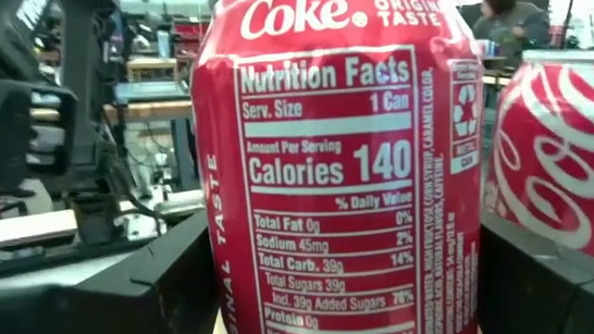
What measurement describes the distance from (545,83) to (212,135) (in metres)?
0.11

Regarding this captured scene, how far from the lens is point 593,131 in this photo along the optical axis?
103 mm

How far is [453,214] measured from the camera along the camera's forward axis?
0.07m

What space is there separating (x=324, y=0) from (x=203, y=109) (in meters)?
0.03

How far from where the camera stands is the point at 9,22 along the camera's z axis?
0.981ft

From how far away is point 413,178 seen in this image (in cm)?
6.3

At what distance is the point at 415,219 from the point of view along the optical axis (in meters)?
0.06

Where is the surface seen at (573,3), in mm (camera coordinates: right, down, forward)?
(2423, -1427, 2954)

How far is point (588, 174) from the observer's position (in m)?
0.11

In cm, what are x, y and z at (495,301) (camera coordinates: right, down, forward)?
(4.7, 3.2, 8.1)

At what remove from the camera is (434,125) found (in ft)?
0.21

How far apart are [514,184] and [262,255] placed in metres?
0.10

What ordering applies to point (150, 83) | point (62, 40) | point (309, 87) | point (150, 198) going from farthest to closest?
1. point (150, 83)
2. point (150, 198)
3. point (62, 40)
4. point (309, 87)

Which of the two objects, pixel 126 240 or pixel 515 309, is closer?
pixel 515 309

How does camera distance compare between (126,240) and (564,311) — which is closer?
(564,311)

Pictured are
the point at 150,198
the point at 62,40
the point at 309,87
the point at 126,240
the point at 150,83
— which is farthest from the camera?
the point at 150,83

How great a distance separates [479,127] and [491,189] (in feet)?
0.27

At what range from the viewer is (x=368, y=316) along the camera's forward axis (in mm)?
66

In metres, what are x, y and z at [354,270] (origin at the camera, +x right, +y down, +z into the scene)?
(0.010, 0.019, 0.064)

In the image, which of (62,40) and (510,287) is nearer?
(510,287)

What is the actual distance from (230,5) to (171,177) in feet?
8.14

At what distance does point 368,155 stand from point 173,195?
2.171ft

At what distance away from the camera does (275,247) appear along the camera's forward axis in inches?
2.61
